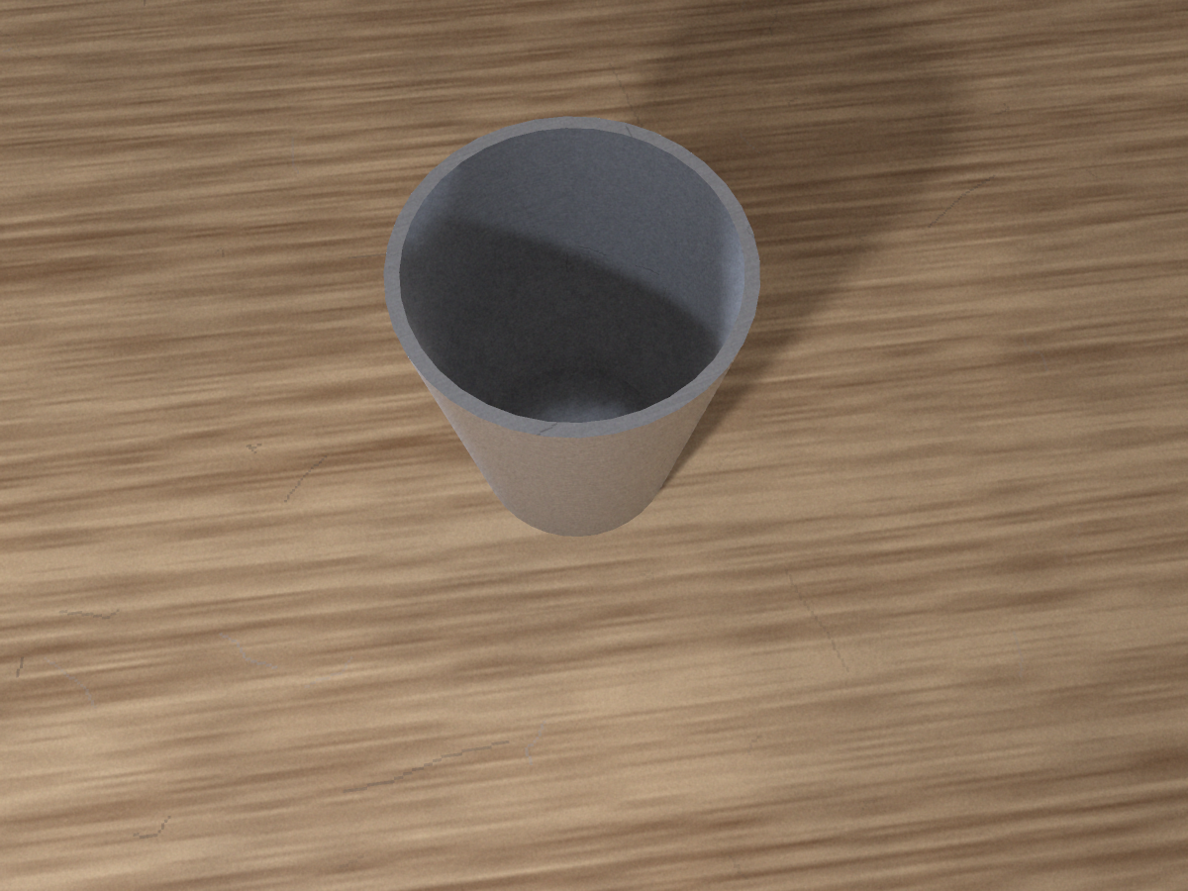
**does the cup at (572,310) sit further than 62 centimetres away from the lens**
Nope

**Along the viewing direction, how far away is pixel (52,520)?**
Around 27.8 centimetres

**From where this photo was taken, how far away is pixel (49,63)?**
Around 33.9 centimetres

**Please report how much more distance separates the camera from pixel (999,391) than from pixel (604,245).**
Around 4.7 centimetres

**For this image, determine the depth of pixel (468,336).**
Around 25.2 centimetres

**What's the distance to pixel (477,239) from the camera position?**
Around 23.4 centimetres

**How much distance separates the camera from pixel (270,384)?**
Around 29.4 centimetres

